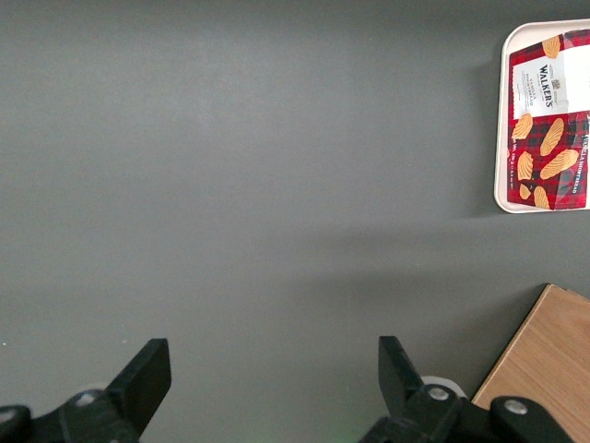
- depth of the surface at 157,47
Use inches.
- 20.0 inches.
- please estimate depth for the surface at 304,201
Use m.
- 0.554 meters.
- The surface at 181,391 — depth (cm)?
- 62.6 centimeters.
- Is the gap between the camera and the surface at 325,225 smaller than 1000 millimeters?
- Yes.
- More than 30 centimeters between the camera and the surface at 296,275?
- Yes.
